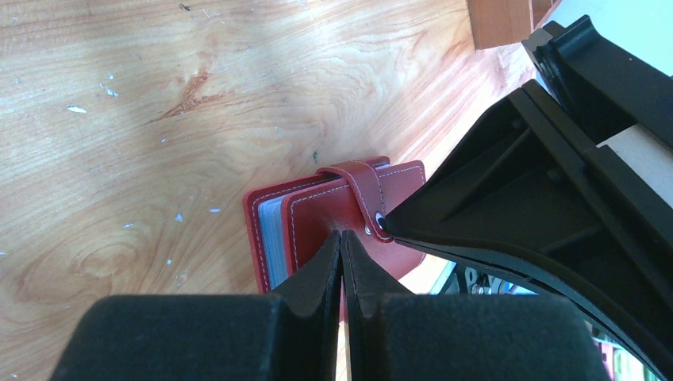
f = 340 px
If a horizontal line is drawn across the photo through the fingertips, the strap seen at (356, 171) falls above it.
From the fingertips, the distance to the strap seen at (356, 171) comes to 3 cm.
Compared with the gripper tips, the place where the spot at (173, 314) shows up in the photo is lower.
